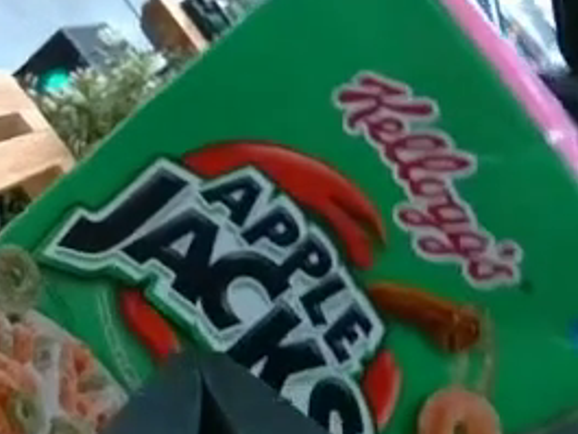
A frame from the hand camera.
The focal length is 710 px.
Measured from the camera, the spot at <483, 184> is 108 millimeters away.
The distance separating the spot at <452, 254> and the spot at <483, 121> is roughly 19 millimeters.
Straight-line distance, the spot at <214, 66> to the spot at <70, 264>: 43 millimeters.
